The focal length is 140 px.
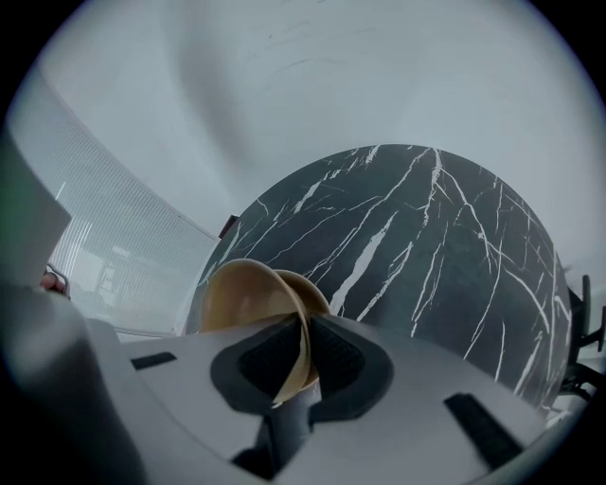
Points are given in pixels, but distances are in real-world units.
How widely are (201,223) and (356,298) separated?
127.7 centimetres

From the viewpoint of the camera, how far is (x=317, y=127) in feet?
0.992

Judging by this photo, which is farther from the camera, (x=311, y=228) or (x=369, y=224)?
(x=311, y=228)

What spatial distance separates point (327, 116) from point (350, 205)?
0.243m

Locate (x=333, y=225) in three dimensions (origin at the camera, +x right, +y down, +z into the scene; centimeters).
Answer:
(4.6, -2.7, 21.8)

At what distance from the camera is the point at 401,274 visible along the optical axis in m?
0.159

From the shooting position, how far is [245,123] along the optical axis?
1.100ft

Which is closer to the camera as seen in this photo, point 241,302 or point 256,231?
point 241,302

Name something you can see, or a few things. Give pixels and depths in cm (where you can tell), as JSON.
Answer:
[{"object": "round table", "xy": [426, 237], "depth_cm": 16.6}, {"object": "glass wall", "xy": [104, 256]}]

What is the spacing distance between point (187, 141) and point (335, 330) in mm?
772

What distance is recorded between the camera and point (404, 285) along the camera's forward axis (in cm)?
15.2

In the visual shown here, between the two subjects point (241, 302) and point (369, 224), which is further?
point (369, 224)

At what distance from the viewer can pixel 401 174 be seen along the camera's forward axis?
0.225 metres

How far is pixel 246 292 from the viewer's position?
138 millimetres

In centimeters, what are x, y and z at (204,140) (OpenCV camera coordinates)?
(-38.4, -39.2, 41.0)

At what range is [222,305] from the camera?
0.440 ft

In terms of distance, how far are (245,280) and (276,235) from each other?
0.119m

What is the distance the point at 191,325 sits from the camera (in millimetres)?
212
